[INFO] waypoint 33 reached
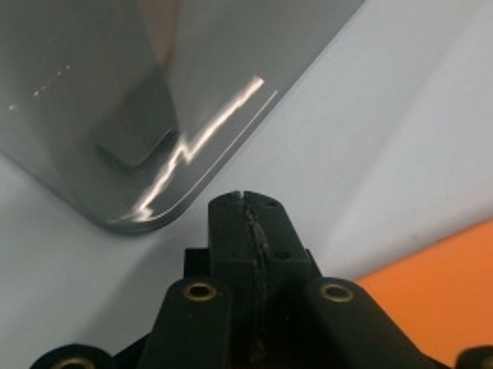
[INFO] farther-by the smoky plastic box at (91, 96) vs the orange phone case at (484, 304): 40 millimetres
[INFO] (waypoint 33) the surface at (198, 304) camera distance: 63 millimetres
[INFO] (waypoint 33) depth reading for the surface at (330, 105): 151 millimetres
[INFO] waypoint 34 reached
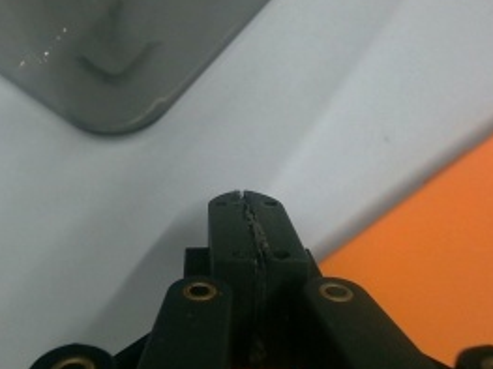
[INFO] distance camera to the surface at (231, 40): 145 millimetres
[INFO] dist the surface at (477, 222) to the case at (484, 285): 16 millimetres
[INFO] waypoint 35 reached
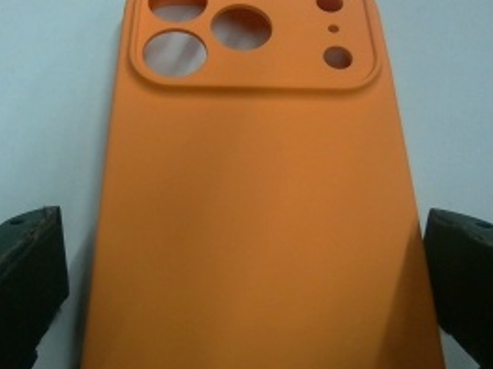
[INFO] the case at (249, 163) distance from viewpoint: 89 millimetres
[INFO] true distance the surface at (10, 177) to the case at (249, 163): 68 millimetres
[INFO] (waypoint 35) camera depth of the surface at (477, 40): 141 millimetres
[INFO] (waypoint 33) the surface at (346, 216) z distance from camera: 132 millimetres
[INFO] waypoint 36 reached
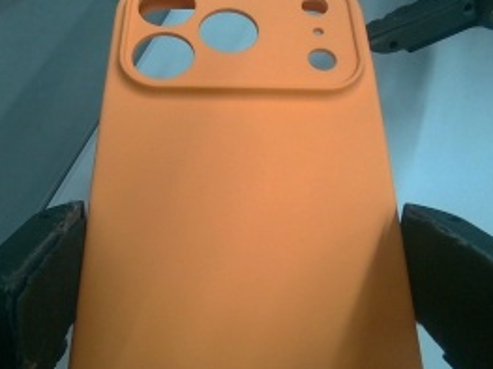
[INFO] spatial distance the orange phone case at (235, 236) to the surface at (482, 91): 194 millimetres
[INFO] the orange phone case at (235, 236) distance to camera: 85 millimetres
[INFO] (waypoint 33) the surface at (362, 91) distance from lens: 156 millimetres
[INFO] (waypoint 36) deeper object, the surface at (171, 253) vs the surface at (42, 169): the surface at (42, 169)
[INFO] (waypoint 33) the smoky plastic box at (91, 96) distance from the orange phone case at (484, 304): 131 millimetres
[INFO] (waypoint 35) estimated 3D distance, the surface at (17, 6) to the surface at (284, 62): 94 millimetres
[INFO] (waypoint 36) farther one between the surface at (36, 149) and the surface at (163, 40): the surface at (163, 40)
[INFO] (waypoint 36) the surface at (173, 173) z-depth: 89 millimetres
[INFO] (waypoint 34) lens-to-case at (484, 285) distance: 97 millimetres
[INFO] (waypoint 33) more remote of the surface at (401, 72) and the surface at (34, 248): the surface at (401, 72)
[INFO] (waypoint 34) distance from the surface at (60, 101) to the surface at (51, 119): 6 millimetres
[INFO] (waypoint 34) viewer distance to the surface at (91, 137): 124 millimetres
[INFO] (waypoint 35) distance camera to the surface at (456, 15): 144 millimetres
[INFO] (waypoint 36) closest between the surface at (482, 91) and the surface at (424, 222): the surface at (424, 222)
